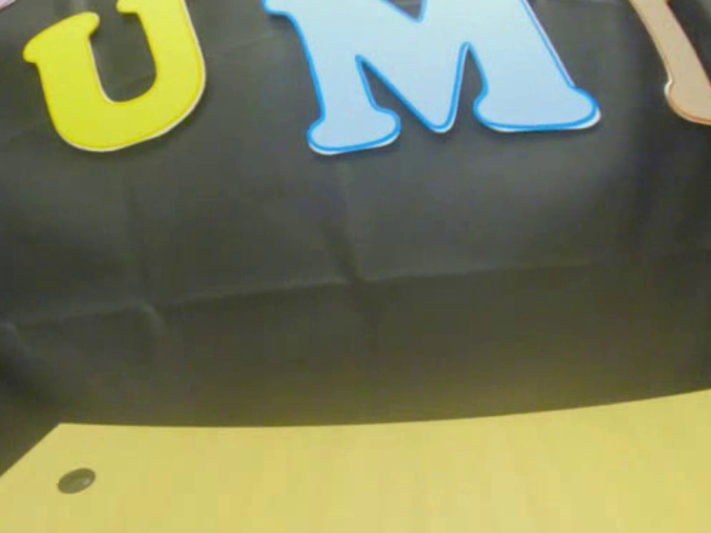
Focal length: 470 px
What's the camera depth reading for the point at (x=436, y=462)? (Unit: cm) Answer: 42.9
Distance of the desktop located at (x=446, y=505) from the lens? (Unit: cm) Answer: 36.0
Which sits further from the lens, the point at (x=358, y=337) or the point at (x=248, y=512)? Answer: point at (x=358, y=337)
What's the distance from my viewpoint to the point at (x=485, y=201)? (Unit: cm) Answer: 50.7
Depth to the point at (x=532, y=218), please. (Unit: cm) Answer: 49.7
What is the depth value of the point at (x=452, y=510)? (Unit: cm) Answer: 35.1
